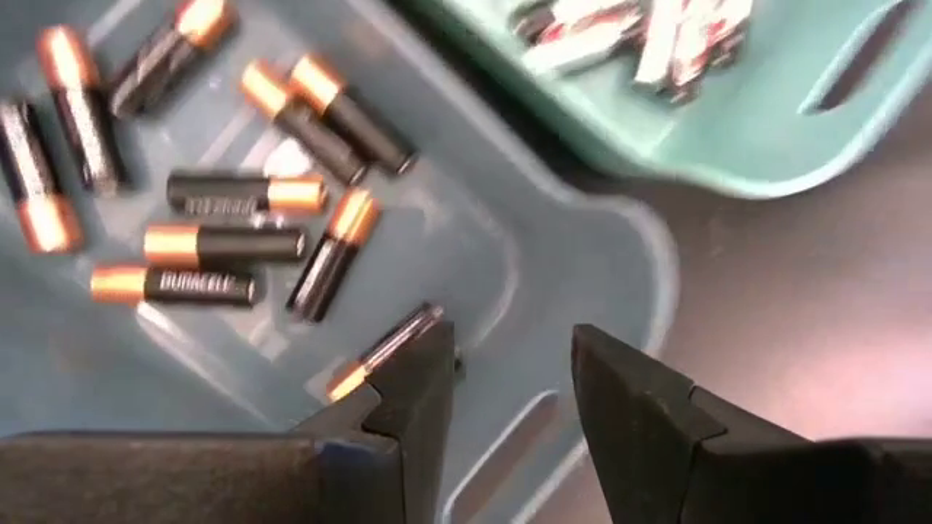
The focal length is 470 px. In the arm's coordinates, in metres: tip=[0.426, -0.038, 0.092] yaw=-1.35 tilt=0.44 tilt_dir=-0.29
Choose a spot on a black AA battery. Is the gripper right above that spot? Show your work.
Black AA battery: at (185, 38)
Going straight down, the gripper lands at: (453, 321)
Error right in the image ≈ -0.091 m
Error up in the image ≈ 0.095 m
Image right, in the arm's axes = (cos(yaw), sin(yaw)) = (cos(-1.35), sin(-1.35)) = (0.219, -0.976)
Image up, in the arm's axes = (-sin(yaw), cos(yaw)) = (0.976, 0.219)
Move = error right · image right + error up · image up = -0.091 · (0.219, -0.976) + 0.095 · (0.976, 0.219) = (0.073, 0.110) m
Target = tip + move = (0.426, -0.038) + (0.073, 0.110) = (0.499, 0.072) m
Distance to move = √(0.073² + 0.110²) = 0.132 m
Lined up (within 0.02 m)? 0.132 ≥ 0.02, so no
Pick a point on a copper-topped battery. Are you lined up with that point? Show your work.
Copper-topped battery: at (318, 85)
Going straight down, the gripper lands at: (453, 321)
Error right in the image ≈ -0.050 m
Error up in the image ≈ 0.083 m
Image right, in the arm's axes = (cos(yaw), sin(yaw)) = (cos(-1.35), sin(-1.35)) = (0.219, -0.976)
Image up, in the arm's axes = (-sin(yaw), cos(yaw)) = (0.976, 0.219)
Move = error right · image right + error up · image up = -0.050 · (0.219, -0.976) + 0.083 · (0.976, 0.219) = (0.070, 0.067) m
Target = tip + move = (0.426, -0.038) + (0.070, 0.067) = (0.496, 0.029) m
Distance to move = √(0.070² + 0.067²) = 0.097 m
Lined up (within 0.02 m)? 0.097 ≥ 0.02, so no
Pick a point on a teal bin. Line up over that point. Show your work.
Teal bin: at (755, 143)
Going straight down, the gripper lands at: (453, 321)
Error right in the image ≈ 0.087 m
Error up in the image ≈ 0.060 m
Image right, in the arm's axes = (cos(yaw), sin(yaw)) = (cos(-1.35), sin(-1.35)) = (0.219, -0.976)
Image up, in the arm's axes = (-sin(yaw), cos(yaw)) = (0.976, 0.219)
Move = error right · image right + error up · image up = 0.087 · (0.219, -0.976) + 0.060 · (0.976, 0.219) = (0.078, -0.072) m
Target = tip + move = (0.426, -0.038) + (0.078, -0.072) = (0.504, -0.110) m
Distance to move = √(0.078² + (-0.072)²) = 0.106 m
Already lined up (within 0.02 m)? 0.106 ≥ 0.02, so no
